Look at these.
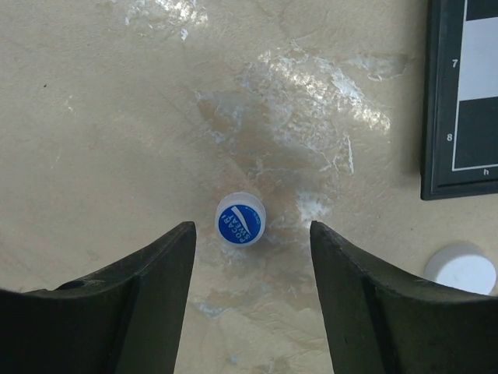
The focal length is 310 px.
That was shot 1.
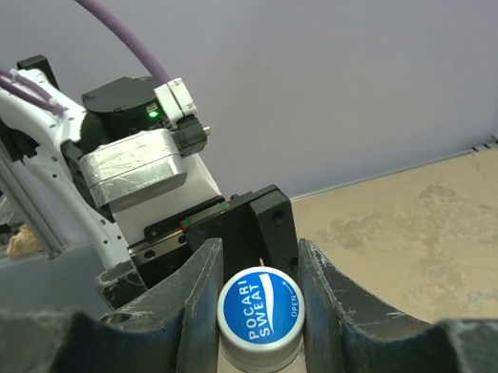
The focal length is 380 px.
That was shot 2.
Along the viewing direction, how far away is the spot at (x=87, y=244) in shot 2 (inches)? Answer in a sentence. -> I'd estimate 32.7 in.
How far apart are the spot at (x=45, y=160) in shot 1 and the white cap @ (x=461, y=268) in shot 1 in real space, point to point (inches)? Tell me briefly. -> 10.4 in
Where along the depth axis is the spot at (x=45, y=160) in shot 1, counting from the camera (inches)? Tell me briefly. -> 7.1 in, roughly.
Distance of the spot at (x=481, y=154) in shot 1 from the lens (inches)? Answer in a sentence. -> The depth is 6.2 in.
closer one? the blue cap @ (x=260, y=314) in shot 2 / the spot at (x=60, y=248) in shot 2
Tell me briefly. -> Going with the blue cap @ (x=260, y=314) in shot 2.
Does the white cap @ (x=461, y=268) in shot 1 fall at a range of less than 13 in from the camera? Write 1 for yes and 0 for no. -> 1
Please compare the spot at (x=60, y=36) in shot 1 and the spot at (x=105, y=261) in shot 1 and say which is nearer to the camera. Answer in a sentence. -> The nearer one is the spot at (x=60, y=36) in shot 1.
